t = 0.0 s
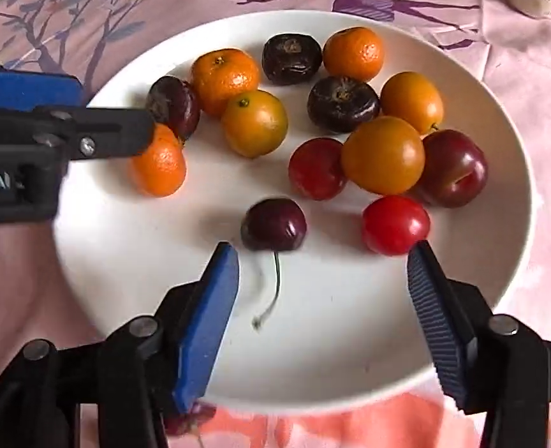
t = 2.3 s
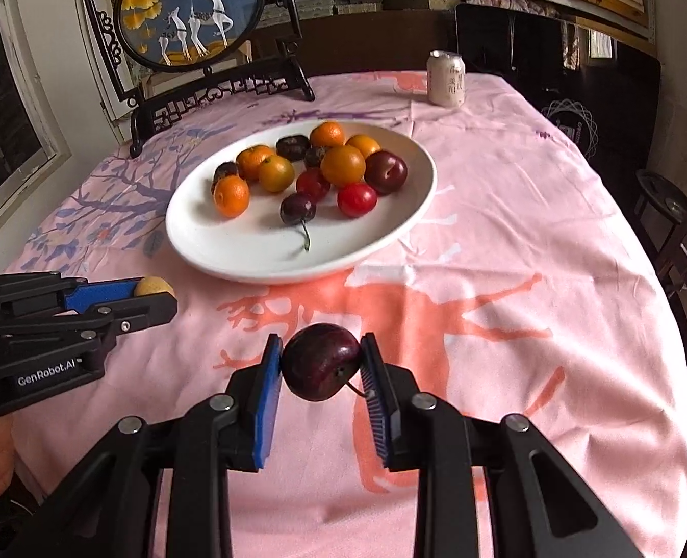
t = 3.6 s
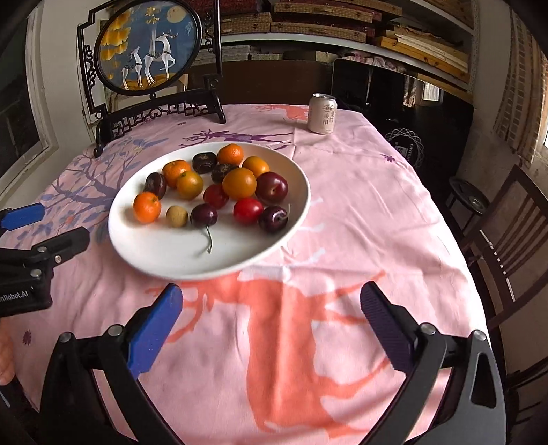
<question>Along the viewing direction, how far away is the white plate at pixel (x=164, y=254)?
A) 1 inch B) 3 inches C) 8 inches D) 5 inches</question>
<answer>C</answer>
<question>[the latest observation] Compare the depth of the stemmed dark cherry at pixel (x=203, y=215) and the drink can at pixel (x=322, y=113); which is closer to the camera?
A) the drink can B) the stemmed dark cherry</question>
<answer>B</answer>
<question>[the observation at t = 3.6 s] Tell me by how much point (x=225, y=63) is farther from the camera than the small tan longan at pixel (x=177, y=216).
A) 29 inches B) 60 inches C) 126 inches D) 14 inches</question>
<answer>A</answer>
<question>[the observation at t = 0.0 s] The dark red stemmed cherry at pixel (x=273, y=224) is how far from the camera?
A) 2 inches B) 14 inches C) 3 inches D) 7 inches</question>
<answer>D</answer>
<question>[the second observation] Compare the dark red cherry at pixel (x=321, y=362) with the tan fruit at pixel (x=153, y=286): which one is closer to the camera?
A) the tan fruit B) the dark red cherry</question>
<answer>B</answer>
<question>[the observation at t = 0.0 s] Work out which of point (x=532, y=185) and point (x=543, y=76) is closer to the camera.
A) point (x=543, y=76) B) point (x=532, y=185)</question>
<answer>B</answer>
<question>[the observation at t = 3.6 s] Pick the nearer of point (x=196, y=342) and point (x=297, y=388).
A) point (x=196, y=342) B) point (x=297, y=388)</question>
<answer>B</answer>
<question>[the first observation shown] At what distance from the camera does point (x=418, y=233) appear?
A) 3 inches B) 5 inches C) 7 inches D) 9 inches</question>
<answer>C</answer>
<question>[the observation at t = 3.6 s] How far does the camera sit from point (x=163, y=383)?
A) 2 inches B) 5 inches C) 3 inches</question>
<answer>B</answer>
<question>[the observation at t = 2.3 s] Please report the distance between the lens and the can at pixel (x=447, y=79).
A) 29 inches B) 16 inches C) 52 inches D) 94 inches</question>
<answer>B</answer>
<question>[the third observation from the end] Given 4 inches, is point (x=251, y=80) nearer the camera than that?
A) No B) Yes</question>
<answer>A</answer>
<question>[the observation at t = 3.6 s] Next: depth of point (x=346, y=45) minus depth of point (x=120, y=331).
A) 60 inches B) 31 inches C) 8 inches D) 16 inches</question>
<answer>B</answer>
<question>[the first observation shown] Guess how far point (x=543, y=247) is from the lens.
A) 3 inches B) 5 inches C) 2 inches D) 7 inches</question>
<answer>D</answer>
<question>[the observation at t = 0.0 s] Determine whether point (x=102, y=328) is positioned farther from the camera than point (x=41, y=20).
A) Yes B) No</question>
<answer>B</answer>
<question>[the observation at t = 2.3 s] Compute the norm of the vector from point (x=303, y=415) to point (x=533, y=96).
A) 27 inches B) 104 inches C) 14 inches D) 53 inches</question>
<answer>B</answer>
